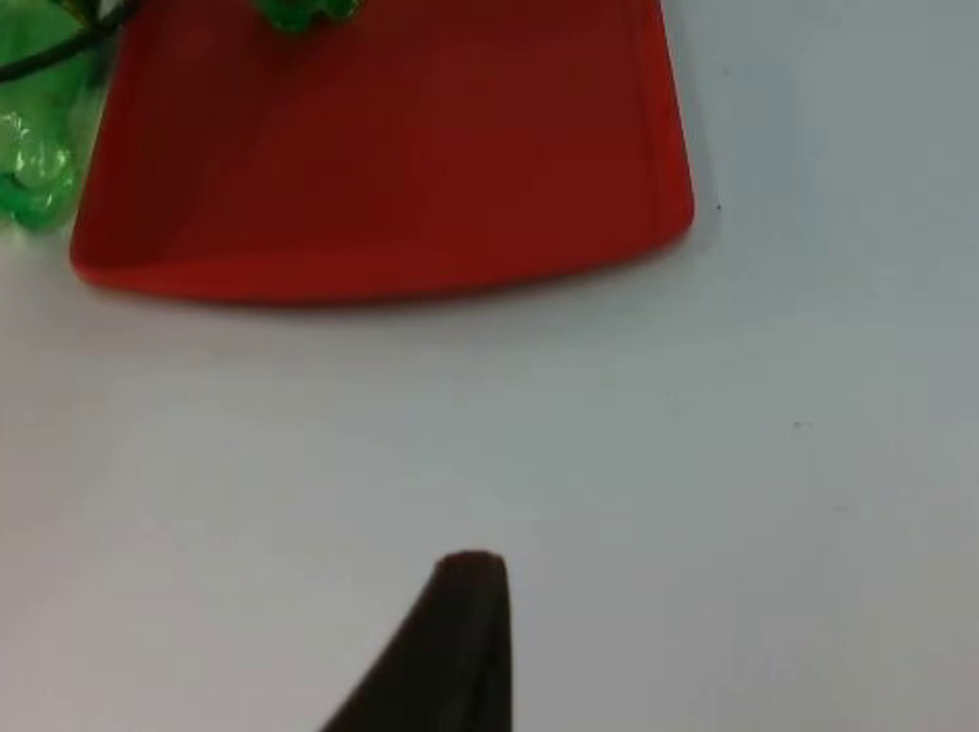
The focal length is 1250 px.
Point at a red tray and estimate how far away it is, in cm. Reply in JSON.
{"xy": [477, 136], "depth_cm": 55.8}
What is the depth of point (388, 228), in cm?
52.4
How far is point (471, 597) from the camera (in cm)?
10.3
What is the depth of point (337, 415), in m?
0.468
